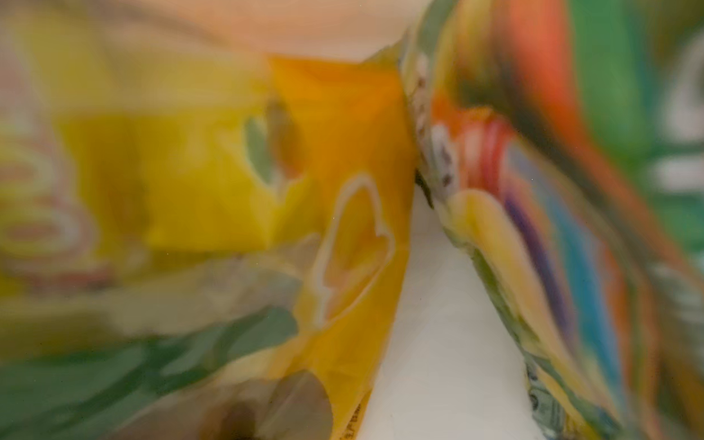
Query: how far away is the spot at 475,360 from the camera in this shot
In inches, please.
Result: about 4.6 in
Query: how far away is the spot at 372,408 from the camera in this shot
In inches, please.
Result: about 4.9 in
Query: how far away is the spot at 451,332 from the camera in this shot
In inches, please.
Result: about 4.6 in
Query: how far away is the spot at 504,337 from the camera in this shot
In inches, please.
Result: about 4.5 in
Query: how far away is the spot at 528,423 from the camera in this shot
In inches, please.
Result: about 4.6 in
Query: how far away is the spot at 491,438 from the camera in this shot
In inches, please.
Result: about 4.7 in
